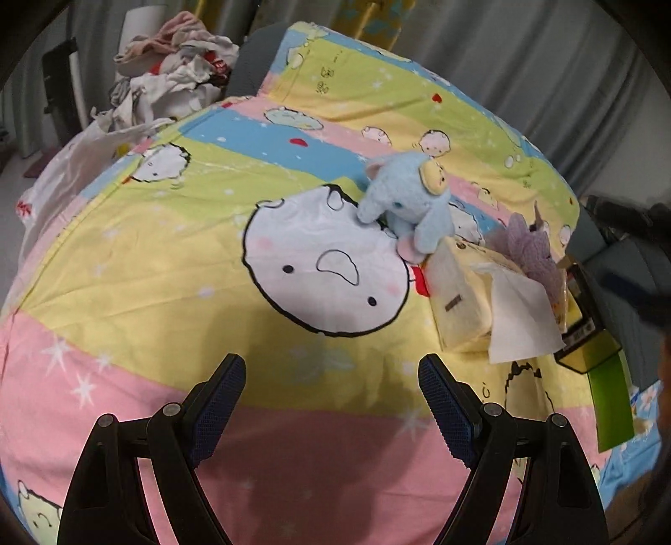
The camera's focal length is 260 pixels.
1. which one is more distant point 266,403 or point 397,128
Point 397,128
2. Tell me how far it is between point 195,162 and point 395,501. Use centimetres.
31.3cm
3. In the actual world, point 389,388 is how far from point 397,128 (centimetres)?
50.2cm
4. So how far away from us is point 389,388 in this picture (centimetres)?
15.4cm
